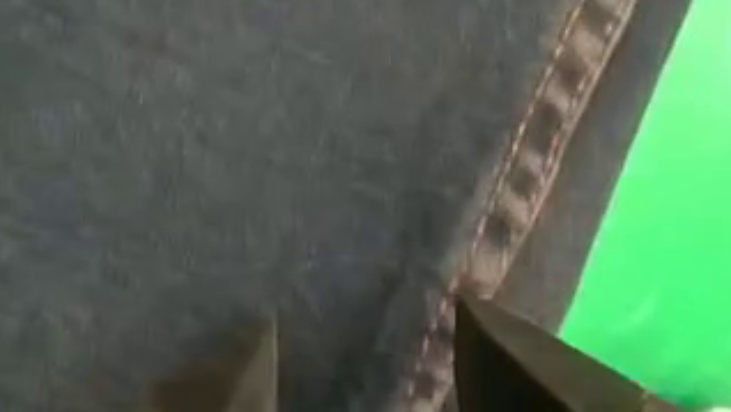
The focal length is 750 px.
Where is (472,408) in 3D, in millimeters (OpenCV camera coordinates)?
(14, 27, 100)

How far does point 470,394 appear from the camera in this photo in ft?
0.334

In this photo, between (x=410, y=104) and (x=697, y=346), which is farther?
(x=697, y=346)

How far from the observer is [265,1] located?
4.52 inches

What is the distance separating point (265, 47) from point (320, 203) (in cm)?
2.7

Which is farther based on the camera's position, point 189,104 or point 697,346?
point 697,346

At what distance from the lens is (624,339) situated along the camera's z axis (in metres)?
0.185

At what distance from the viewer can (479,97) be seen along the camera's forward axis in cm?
13.2

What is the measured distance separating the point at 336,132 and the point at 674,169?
9.4cm

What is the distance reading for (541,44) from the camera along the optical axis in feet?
0.441

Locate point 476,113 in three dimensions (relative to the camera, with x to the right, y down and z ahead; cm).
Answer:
(1.9, -1.6, 13.2)

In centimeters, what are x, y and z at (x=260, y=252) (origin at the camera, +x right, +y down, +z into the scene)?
(-1.8, 0.8, 12.4)

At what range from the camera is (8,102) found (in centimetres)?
10.3

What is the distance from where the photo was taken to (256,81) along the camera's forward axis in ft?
0.385

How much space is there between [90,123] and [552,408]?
75mm

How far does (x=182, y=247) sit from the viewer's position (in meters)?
0.118

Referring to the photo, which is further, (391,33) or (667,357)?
(667,357)

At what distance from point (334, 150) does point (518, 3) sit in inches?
1.61

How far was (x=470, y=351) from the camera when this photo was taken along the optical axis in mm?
102

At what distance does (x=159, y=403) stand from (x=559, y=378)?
0.042 meters
